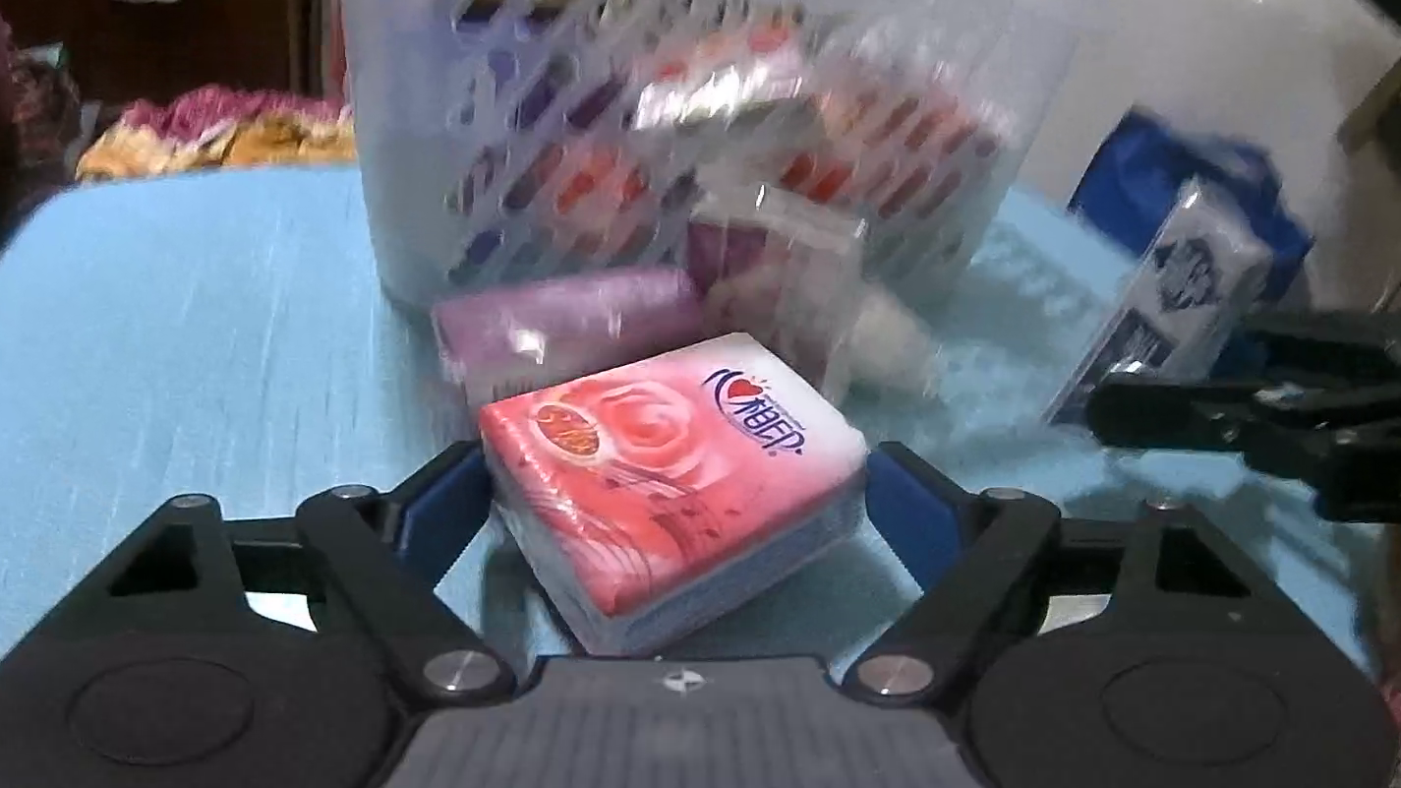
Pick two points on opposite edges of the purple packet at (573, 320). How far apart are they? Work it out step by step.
Real size ~ 6.7 cm
Endpoints: (440, 361), (696, 283)
Size in pixels = sqrt((696 - 440)**2 + (361 - 283)**2) = 268 px
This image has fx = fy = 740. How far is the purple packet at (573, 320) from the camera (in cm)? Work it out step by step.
Distance = focal length * real size / size in pixels = 740 * 6.7 / 268 = 18.5 cm
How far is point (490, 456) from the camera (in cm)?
13.9
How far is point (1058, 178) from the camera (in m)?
0.854
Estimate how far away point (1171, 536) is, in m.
0.081
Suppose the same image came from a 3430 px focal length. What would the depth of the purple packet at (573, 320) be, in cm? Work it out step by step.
Distance = focal length * real size / size in pixels = 3430 * 6.7 / 268 = 85.8 cm
